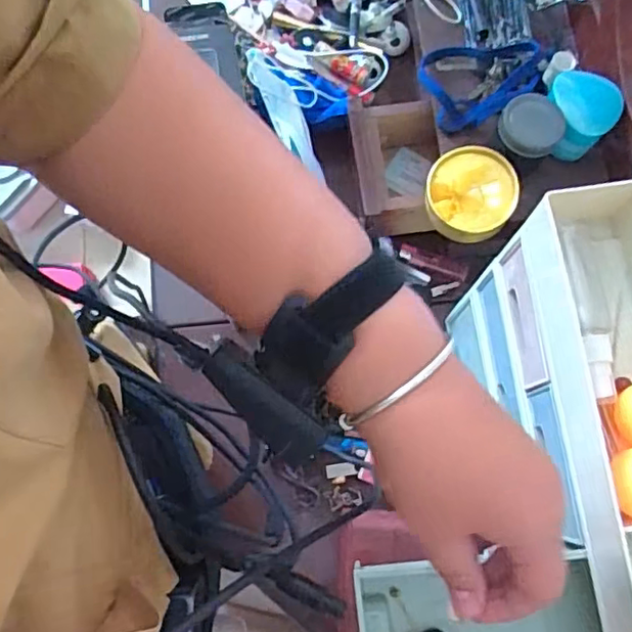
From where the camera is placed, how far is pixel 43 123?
0.259 metres

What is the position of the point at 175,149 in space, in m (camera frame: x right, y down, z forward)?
(-0.063, -0.074, 0.279)

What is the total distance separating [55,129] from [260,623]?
107.8cm

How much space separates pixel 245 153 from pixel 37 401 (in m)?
0.139

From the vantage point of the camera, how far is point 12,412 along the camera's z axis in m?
0.203

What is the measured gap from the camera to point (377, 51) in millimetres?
738

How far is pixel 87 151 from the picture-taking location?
0.272m

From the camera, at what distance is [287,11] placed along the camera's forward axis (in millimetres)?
755

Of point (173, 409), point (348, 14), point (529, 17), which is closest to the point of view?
point (173, 409)

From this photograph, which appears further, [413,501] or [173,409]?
[173,409]

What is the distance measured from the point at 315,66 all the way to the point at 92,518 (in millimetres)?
591

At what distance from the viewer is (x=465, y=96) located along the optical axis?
62.9 centimetres

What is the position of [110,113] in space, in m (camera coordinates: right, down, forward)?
(-0.087, -0.086, 0.265)

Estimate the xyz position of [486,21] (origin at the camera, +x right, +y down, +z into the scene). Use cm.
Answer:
(17.9, -30.9, 65.0)

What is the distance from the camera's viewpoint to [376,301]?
274 millimetres

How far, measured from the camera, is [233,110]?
285mm

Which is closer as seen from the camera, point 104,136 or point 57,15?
point 57,15

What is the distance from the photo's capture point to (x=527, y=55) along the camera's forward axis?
59.2cm

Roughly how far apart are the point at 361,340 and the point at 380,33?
1.949 ft

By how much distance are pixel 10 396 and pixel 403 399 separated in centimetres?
15.2

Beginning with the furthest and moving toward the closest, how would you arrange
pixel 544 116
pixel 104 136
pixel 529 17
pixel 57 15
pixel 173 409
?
pixel 529 17, pixel 544 116, pixel 173 409, pixel 104 136, pixel 57 15

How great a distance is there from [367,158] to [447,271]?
0.152m
